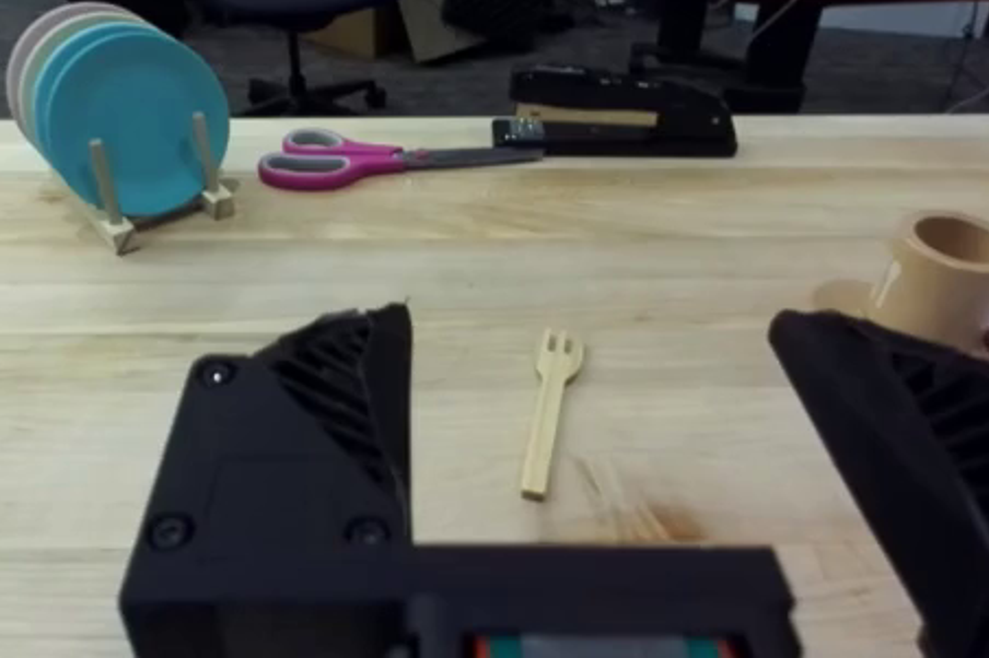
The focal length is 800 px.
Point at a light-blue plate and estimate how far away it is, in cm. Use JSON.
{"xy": [136, 81], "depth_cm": 48.8}
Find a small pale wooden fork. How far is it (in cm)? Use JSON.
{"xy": [559, 350], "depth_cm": 42.7}
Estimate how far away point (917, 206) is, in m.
0.548
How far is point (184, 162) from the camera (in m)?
0.522
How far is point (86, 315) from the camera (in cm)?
45.3
